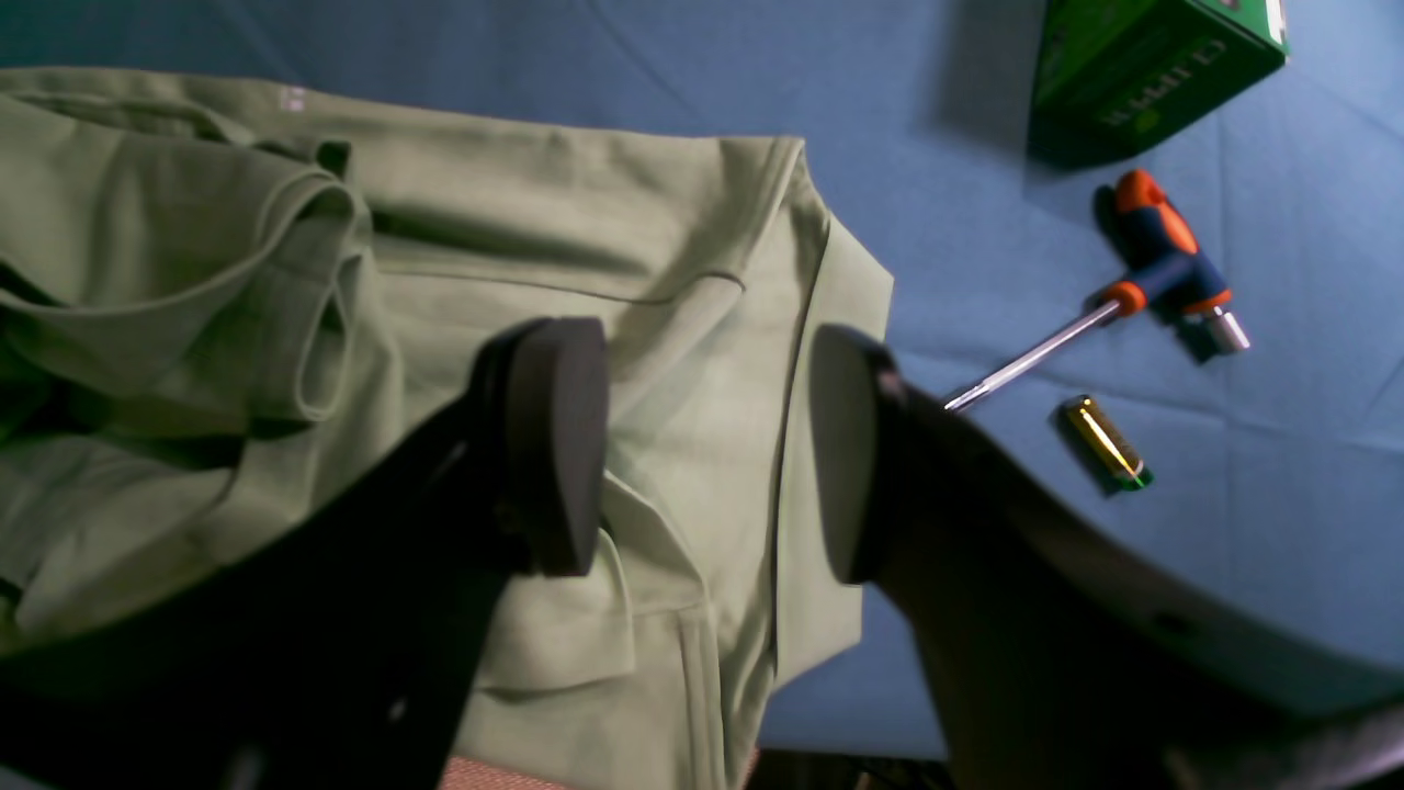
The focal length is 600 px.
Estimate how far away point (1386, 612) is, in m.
0.31
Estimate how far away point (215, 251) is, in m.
0.17
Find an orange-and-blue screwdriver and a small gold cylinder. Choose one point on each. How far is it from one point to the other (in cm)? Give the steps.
Orange-and-blue screwdriver: pixel (1164, 270), depth ≈ 29.4 cm
Small gold cylinder: pixel (1102, 441), depth ≈ 27.3 cm
Offset in the image plane ≈ 9.4 cm
Depth offset = 29.4 - 27.3 = 2.1 cm
Total distance = sqrt(offset in the image plane^2 + depth offset^2) = sqrt(9.4^2 + 2.1^2) = 9.6 cm
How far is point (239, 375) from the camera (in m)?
0.18
